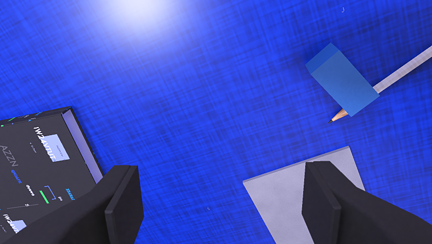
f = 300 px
### Say the depth of the pencil @ (395, 76). Roughly is fine.
The depth is 23 cm.

### The block @ (341, 80) to the book @ (42, 166), how far? Roughly is fine.
My estimate is 28 cm.

### Next: the book @ (42, 166) or the block @ (341, 80), which is closer to the camera?
The block, it seems.

### Tell me how far into the scene the tile @ (286, 195) sits, measured from the camera. Roughly is fine.
30 cm from the camera.

### I need to know: is pixel (6, 171) over 20 cm from the camera?
yes

